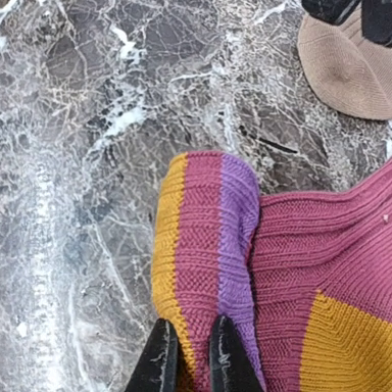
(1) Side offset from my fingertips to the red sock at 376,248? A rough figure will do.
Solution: right 3 inches
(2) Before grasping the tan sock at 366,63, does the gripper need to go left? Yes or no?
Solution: no
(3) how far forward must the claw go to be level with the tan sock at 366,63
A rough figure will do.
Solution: 4 inches
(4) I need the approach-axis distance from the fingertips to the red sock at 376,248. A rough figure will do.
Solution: 1 inch
